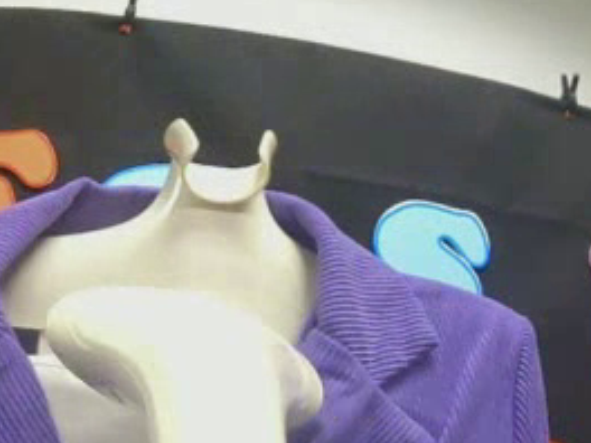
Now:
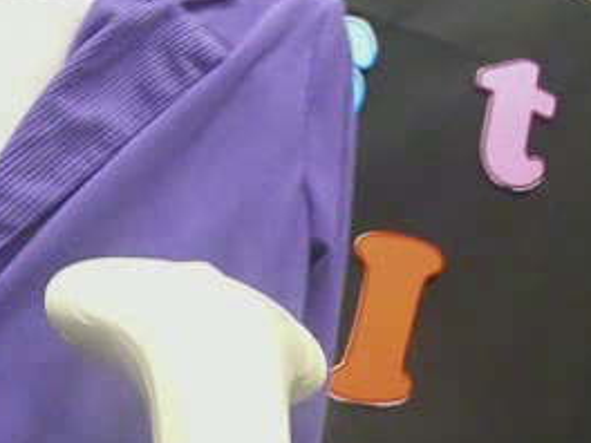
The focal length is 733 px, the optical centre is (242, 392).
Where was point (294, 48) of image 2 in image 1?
[489, 395]
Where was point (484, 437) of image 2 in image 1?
out of view
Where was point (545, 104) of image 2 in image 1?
out of view
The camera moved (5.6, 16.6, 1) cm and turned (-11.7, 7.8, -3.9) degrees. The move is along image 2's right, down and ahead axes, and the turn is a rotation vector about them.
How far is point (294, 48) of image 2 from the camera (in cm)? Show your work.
In image 1: (489, 395)
Lens distortion: too large to triangulate
Depth ≈ 39.8 cm
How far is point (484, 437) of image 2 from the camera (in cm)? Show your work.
In image 1: out of view, so can't triangulate
Depth ≈ 129.5 cm
